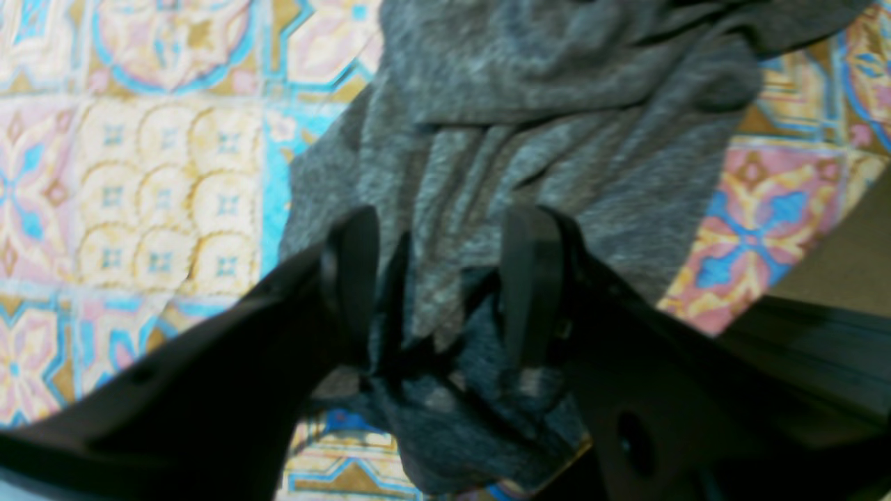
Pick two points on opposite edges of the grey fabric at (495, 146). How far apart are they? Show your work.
Actual span ≈ 14.9 cm
Opposite edges: (379, 70), (678, 266)
Apparent span = sqrt((678 - 379)^2 + (266 - 70)^2) = 358 px
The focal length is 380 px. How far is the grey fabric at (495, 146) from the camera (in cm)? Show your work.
Distance from the camera = focal length * actual span / apparent span = 380 * 14.9 / 358 = 15.8 cm
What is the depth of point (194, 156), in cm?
17.7
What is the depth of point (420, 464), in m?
0.16
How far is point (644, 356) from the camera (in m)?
0.07
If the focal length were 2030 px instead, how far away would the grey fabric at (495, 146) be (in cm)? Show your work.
Distance from the camera = focal length * actual span / apparent span = 2030 * 14.9 / 358 = 84.5 cm
